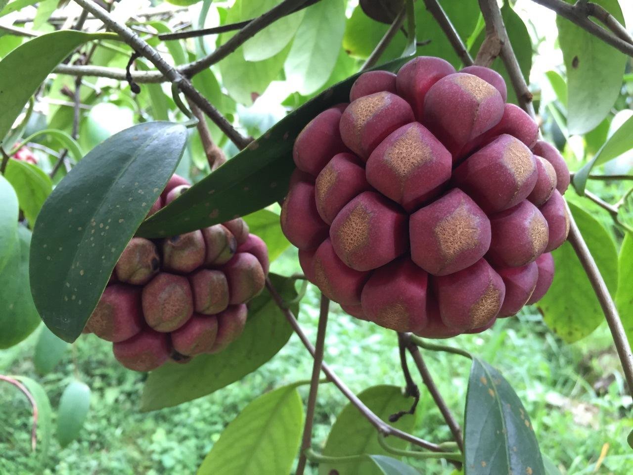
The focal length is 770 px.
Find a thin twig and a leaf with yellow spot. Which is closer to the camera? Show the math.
Thin twig: at (343, 386), depth ≈ 30.0 cm
Leaf with yellow spot: at (98, 220), depth ≈ 19.6 cm
Compare the depths: 19.6 < 30.0
Closer to the camera: leaf with yellow spot
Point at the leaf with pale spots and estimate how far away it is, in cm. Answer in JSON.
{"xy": [248, 172], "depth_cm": 21.4}
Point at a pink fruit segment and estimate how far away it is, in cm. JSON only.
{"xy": [409, 166], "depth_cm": 18.0}
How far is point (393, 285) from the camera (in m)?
0.187
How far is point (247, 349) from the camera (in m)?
0.296
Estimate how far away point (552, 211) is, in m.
0.201
